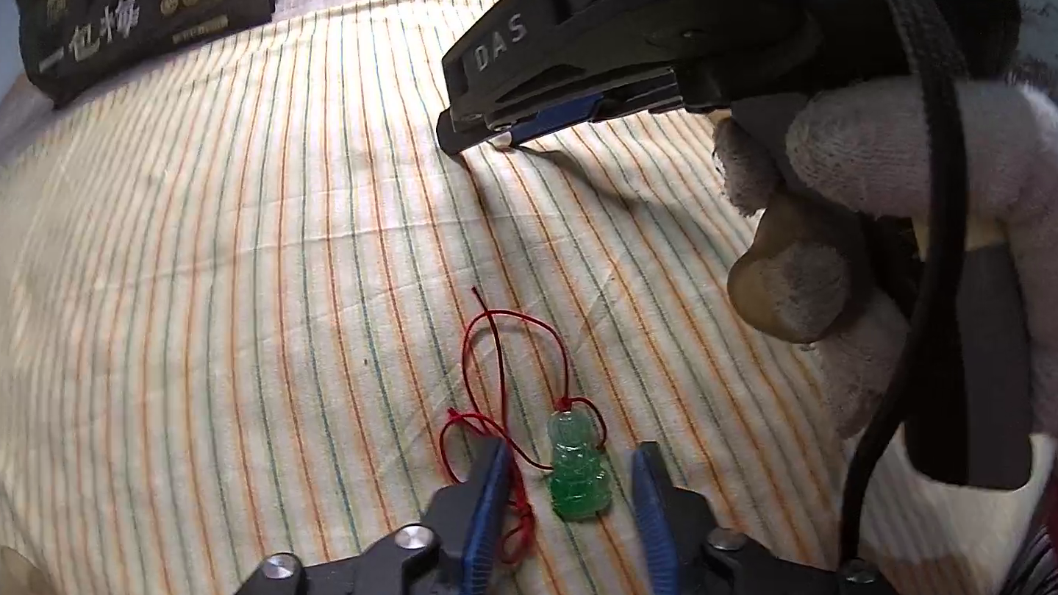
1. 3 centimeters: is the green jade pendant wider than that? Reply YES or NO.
NO
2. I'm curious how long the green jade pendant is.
3.2 centimeters
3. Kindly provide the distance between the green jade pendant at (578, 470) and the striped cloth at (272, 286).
11.4 centimeters
